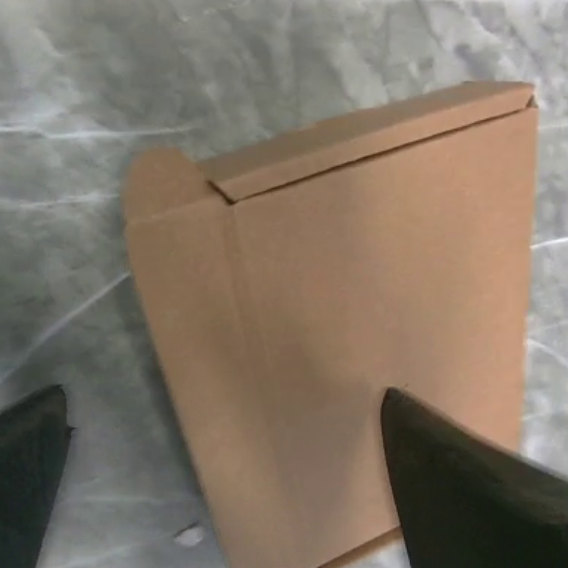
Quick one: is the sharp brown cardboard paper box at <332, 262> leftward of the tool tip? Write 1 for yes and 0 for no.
0
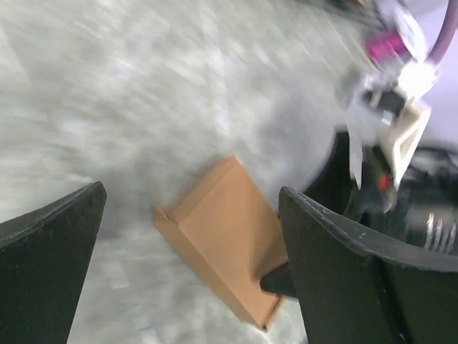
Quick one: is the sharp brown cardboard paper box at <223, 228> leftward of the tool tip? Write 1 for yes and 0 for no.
0
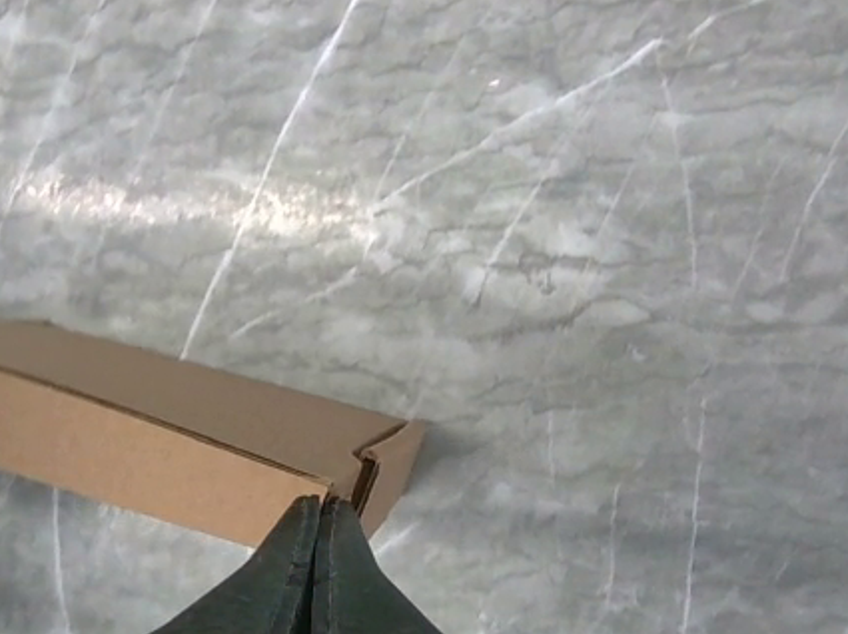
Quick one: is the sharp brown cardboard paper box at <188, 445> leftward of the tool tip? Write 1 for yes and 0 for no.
1
